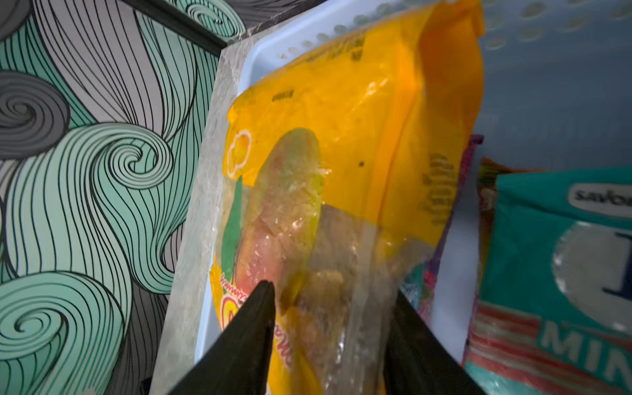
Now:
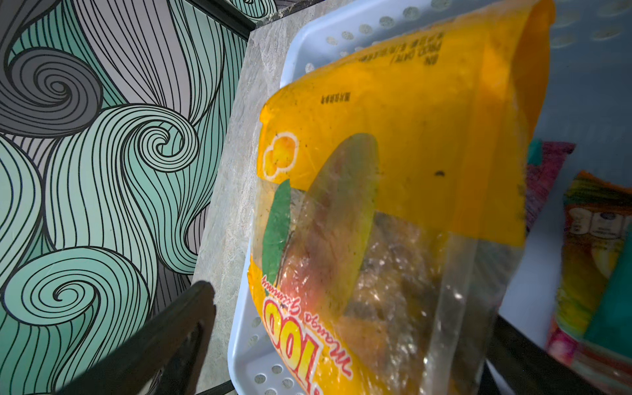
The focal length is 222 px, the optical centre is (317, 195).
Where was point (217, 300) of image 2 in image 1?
[194, 316]
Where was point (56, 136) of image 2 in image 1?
[19, 157]
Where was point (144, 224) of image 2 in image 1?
[116, 244]
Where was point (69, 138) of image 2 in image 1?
[33, 159]
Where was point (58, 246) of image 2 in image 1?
[21, 272]
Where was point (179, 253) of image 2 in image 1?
[155, 272]
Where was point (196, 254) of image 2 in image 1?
[172, 271]
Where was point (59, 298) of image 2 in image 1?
[22, 329]
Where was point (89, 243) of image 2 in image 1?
[55, 267]
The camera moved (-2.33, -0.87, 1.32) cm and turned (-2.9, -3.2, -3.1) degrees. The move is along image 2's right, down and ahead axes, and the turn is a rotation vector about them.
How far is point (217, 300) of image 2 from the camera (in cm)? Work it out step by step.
In image 1: (194, 316)
Lens distortion: small, but non-square pixels can throw off triangulation
Estimated depth ≈ 35.2 cm
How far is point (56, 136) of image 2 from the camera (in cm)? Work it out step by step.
In image 1: (19, 157)
Lens distortion: small
Corrected for the turn = (19, 157) rotated by (2.9, 3.2, 3.1) degrees = (51, 133)
Shift in x = 51 - 56 = -5 px, too small to triangulate
Estimated depth ≈ 35.1 cm
